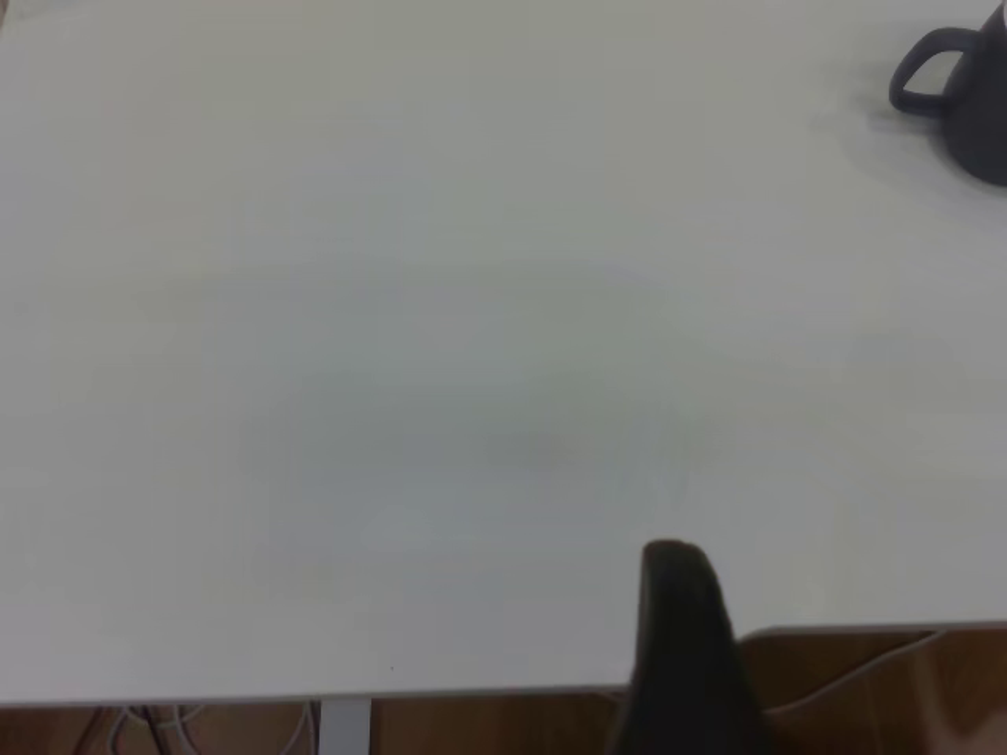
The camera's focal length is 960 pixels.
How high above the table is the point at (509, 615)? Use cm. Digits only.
0.0
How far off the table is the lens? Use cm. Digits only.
46.5
